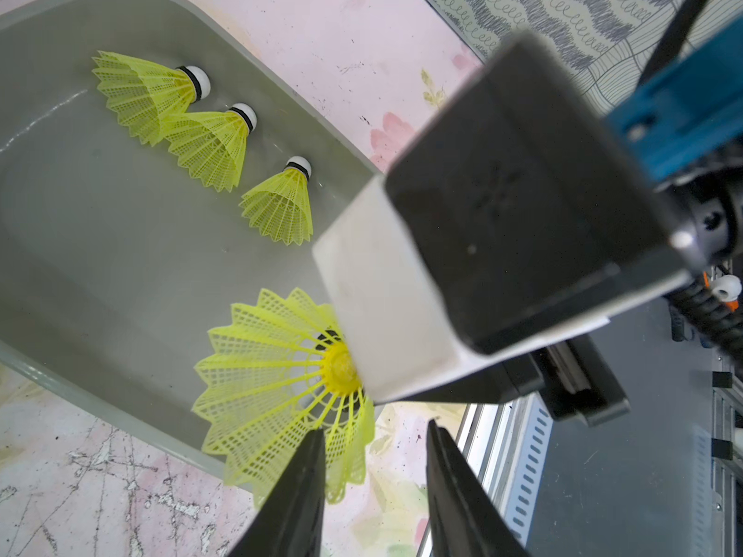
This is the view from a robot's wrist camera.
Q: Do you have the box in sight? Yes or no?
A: yes
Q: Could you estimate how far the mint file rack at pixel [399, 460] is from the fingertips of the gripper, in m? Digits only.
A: not in this picture
